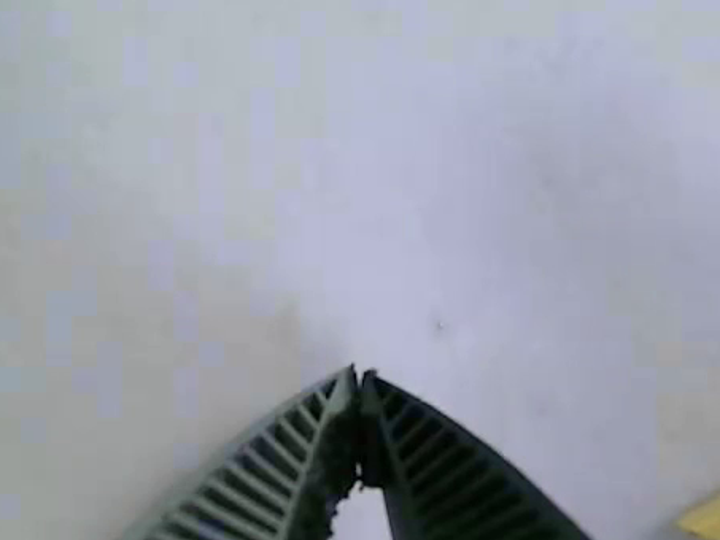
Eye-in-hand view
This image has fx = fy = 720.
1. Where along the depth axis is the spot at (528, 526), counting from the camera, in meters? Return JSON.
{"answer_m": 0.090}
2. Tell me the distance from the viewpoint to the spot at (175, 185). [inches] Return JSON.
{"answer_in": 6.2}
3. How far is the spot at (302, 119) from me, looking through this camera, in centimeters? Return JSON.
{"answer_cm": 15.7}
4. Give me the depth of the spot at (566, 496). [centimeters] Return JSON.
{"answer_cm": 14.3}
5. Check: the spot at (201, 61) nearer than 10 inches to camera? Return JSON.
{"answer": true}
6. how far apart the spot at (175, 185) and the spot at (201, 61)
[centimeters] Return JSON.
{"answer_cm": 2.8}
